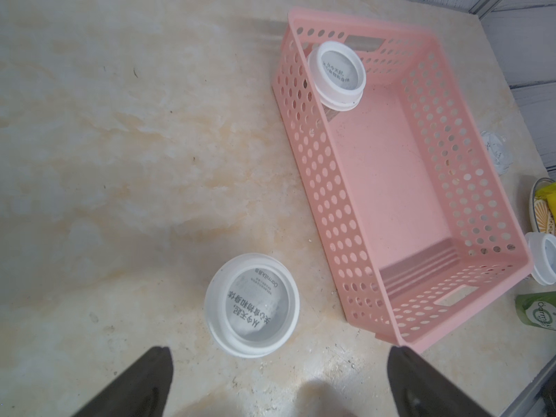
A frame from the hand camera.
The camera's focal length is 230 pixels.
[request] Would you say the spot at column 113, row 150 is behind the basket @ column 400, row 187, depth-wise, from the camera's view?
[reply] no
